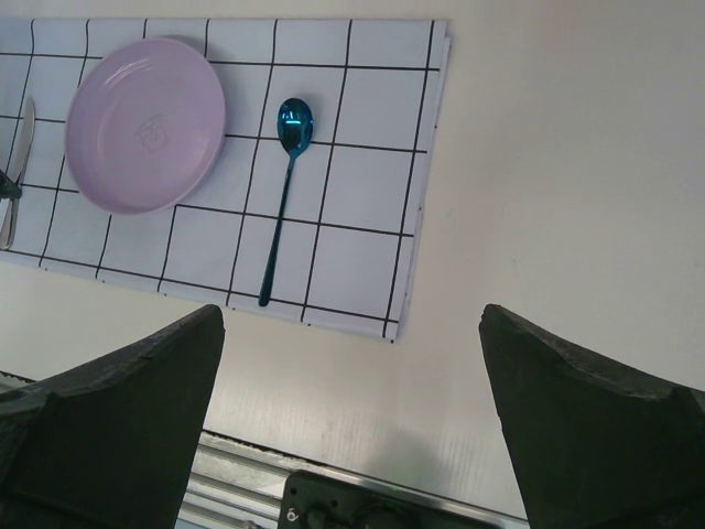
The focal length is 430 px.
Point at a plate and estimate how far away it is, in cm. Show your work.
Pixel: (145, 123)
Edges: (145, 39), (145, 212)
Span in the image = 212 - 39 = 173 px
Real span ≈ 19.3 cm
Distance = focal length × real span / span in the image = 430 × 19.3 / 173 = 48.0 cm
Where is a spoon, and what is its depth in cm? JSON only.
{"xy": [294, 120], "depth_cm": 41.5}
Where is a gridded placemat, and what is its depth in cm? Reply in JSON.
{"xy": [368, 76], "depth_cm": 43.2}
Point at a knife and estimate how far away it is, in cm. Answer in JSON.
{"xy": [28, 127], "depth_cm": 52.5}
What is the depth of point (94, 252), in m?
0.485
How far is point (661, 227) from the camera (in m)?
0.361
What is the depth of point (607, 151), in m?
0.376
